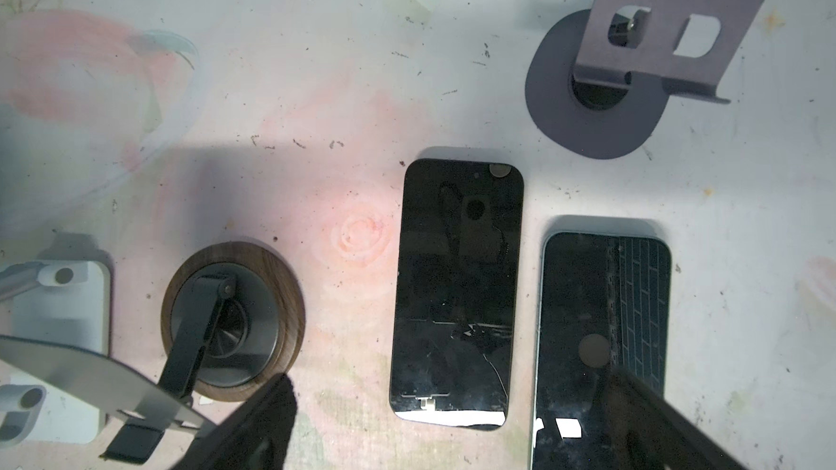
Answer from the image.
The axial distance from the jaws to the phone seen at (x=460, y=221) is 10.6 centimeters.
To be in line with the phone seen at (x=460, y=221), the fingertips should slide 1.0 centimeters to the right.
